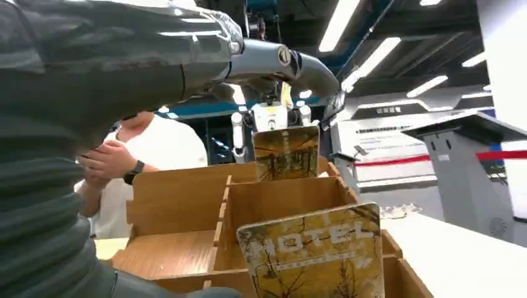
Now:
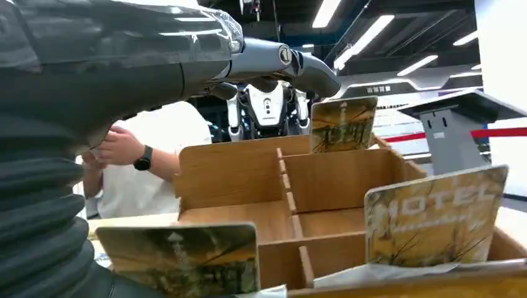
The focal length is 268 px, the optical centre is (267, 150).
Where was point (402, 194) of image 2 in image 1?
[274, 231]
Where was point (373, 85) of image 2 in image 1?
[382, 106]
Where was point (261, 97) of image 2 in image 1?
[266, 119]
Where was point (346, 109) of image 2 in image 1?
[288, 138]
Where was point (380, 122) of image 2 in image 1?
[391, 143]
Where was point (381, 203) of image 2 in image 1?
[255, 241]
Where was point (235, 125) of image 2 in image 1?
[239, 146]
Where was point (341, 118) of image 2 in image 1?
[284, 146]
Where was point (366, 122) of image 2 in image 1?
[312, 150]
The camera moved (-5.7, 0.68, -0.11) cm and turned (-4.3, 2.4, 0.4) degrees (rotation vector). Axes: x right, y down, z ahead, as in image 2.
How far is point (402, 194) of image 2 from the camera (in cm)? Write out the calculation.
In image 1: (274, 231)
Lens distortion: small
With the camera's turn undone = (274, 231) rotated by (4.3, -2.4, -0.4) degrees = (263, 209)
Disparity in x = 263 - 402 = -139 px
Pixels from centre = 263 - 267 = -4 px
Depth = (focal length * move right - pixels from centre * move ahead) / disparity = (268 * (-5.7) - (-4) * (-0.11)) / (-139) = (-1527.6 - 0.44) / (-139) = -1528.04 / (-139) = 11.0 cm
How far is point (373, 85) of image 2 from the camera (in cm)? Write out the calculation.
In image 1: (382, 106)
Lens distortion: small
With the camera's turn undone = (382, 106) rotated by (4.3, -2.4, -0.4) degrees = (370, 85)
Disparity in x = 370 - 373 = -3 px, too small to triangulate
Depth ~ 611.3 cm
